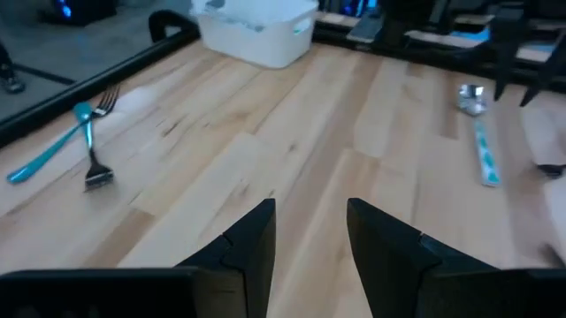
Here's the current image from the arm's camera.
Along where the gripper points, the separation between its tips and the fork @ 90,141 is 229 mm.
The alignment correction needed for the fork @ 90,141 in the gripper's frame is 244 mm to the left and 38 mm down.
